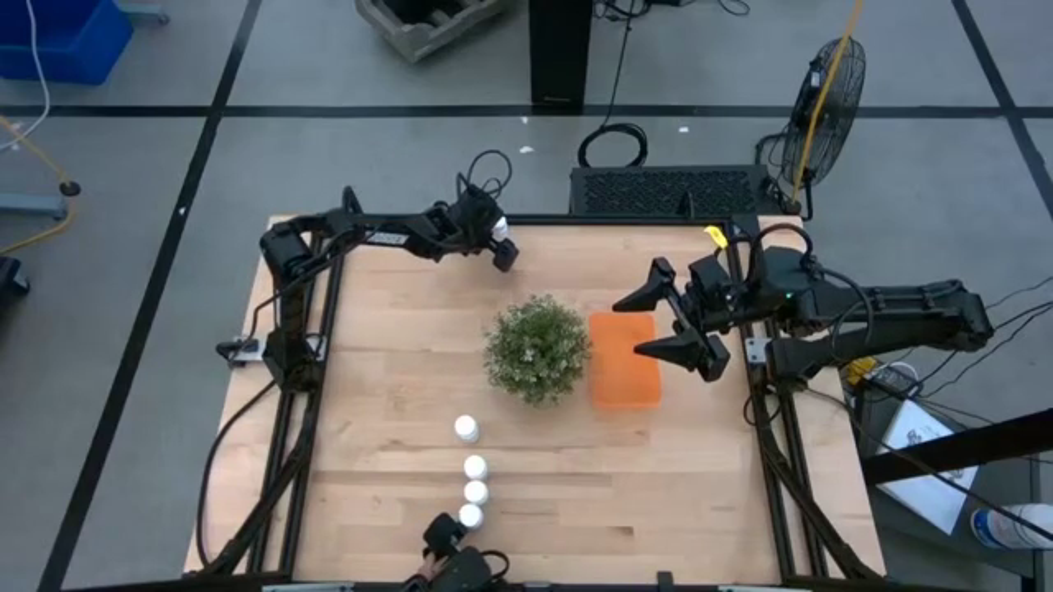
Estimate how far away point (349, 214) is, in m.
0.790
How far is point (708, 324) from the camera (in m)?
0.663
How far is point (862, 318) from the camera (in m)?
0.696
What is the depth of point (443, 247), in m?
0.937
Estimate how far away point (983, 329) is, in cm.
70.2
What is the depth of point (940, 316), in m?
0.674
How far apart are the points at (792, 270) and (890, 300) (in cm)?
18.6
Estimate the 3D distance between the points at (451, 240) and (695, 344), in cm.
48.5
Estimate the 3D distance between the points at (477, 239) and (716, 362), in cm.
56.5
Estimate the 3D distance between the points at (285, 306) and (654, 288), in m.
0.553
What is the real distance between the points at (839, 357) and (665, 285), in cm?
36.9
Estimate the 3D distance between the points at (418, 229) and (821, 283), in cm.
61.7
